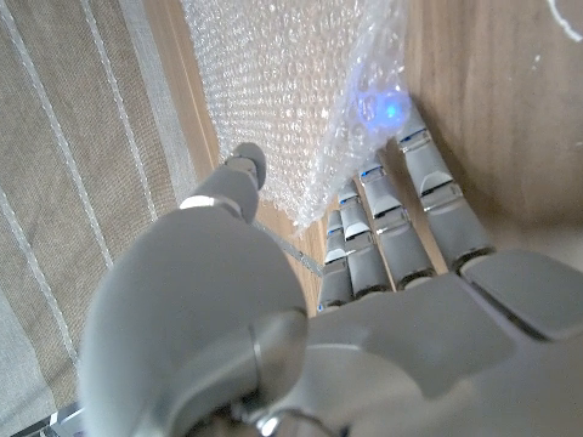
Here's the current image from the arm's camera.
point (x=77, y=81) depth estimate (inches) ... 22.1
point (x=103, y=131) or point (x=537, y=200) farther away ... point (x=103, y=131)
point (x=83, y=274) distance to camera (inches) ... 25.2
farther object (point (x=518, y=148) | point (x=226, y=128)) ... point (x=226, y=128)
